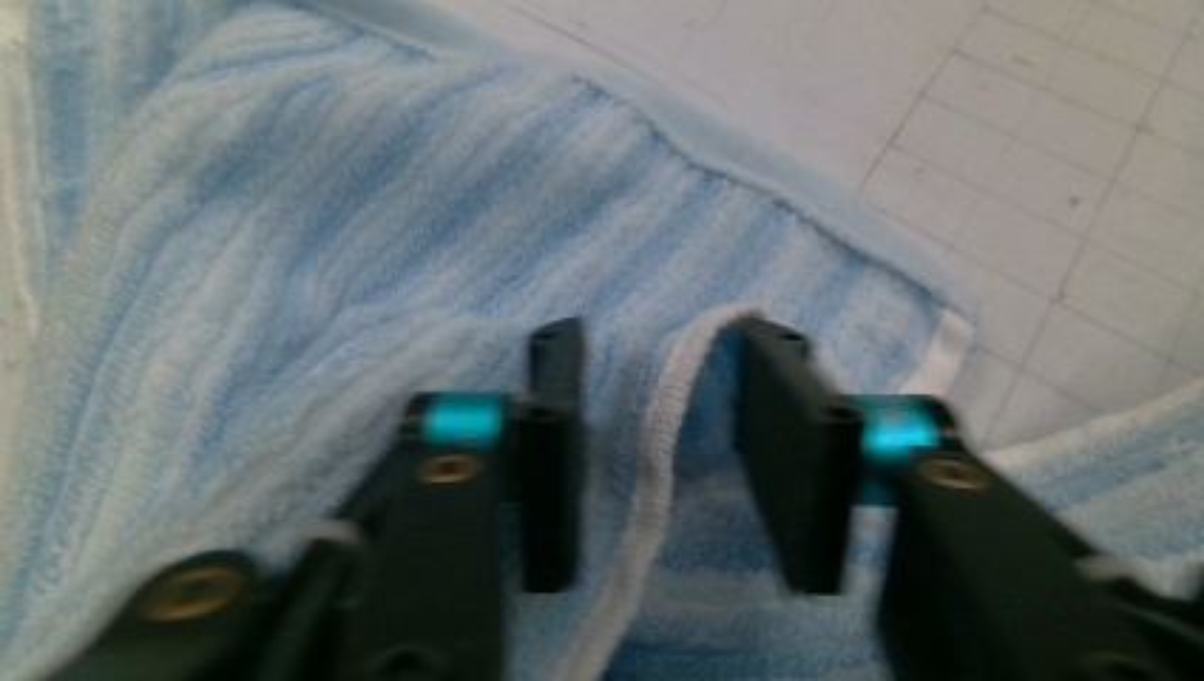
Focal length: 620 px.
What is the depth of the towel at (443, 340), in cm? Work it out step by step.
Actual size ≈ 18.7 cm
Endpoints: (35, 340), (969, 340)
Size in pixels = 969 − 35 = 934 px
Depth = focal length × actual size ÷ size in pixels = 620 × 18.7 ÷ 934 = 12.4 cm
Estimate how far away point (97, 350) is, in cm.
11.2
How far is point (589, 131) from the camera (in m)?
0.138
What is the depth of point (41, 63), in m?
0.148
